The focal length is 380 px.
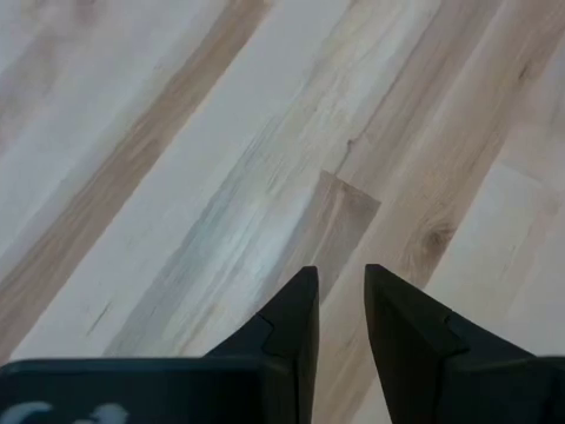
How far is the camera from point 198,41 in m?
0.26

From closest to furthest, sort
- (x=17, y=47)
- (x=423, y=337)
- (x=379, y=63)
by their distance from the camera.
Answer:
1. (x=423, y=337)
2. (x=379, y=63)
3. (x=17, y=47)

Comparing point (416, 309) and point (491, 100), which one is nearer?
point (416, 309)

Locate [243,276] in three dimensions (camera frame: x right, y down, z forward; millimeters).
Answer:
(-22, 36, 218)

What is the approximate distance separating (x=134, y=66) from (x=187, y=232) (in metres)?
0.12

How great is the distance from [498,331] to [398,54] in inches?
7.01

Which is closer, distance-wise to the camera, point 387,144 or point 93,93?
point 387,144

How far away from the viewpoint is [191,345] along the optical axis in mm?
211

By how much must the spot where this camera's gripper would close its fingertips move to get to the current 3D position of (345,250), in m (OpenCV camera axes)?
(0.019, 0.002, 0.107)

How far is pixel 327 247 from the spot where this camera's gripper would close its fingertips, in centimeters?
10.9

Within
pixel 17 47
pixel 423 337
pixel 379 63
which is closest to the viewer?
pixel 423 337

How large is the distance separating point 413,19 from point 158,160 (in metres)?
0.19

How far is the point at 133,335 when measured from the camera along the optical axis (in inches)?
8.48

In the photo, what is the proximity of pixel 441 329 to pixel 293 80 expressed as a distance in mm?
211

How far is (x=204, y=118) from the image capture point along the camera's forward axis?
0.25 metres

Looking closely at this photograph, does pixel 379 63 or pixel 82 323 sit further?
pixel 379 63

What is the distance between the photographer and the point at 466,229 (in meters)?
0.21

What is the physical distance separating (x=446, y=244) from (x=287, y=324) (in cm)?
16.8

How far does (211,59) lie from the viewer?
0.26 meters

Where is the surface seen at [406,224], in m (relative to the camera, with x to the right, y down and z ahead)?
(0.072, 0.007, 0.216)

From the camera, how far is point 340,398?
0.20m

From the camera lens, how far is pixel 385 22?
0.25 metres

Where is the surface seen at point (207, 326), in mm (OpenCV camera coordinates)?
(-41, 63, 212)

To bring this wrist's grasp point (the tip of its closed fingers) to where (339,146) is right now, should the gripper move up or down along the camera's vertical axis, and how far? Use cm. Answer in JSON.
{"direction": "up", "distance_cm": 6.0}

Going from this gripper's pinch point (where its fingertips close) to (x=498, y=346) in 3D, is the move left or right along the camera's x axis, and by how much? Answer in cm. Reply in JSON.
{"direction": "right", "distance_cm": 1.8}

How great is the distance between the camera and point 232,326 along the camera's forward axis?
211mm

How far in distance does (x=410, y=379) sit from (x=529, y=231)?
0.18 m
